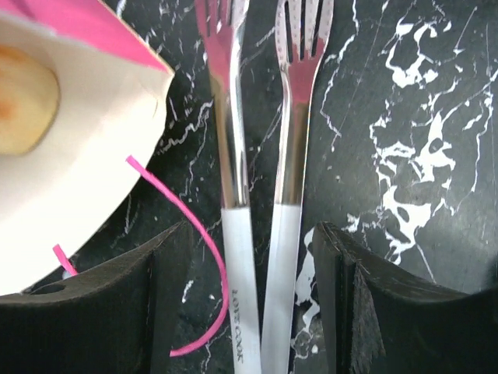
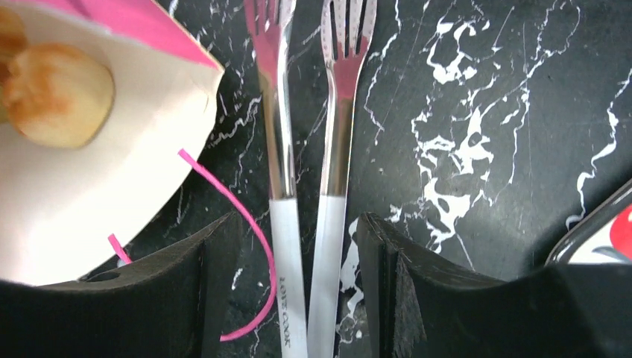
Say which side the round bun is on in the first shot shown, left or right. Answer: Left.
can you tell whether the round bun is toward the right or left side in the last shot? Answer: Left.
